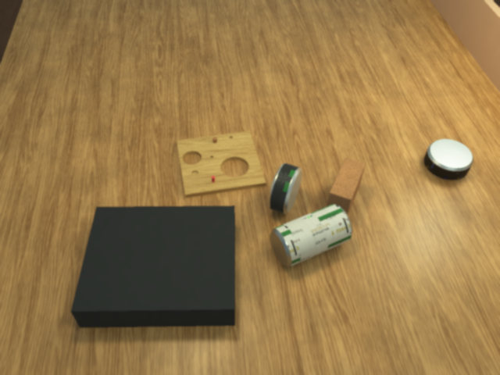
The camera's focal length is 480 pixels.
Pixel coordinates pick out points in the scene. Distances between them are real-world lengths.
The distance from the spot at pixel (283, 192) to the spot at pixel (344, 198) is 103 mm.
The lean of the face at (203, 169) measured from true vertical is 90°.
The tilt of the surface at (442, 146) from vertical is 90°.
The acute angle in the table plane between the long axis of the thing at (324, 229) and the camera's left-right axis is 27°.
